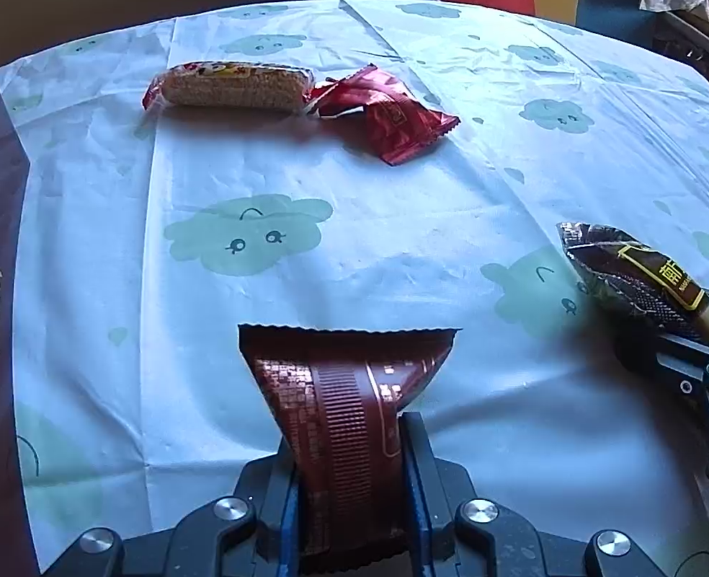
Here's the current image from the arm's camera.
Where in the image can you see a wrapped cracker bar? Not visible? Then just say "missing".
(230, 86)
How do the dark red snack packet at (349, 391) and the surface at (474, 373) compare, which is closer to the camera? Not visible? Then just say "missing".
The dark red snack packet at (349, 391).
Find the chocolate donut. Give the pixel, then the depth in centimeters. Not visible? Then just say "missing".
missing
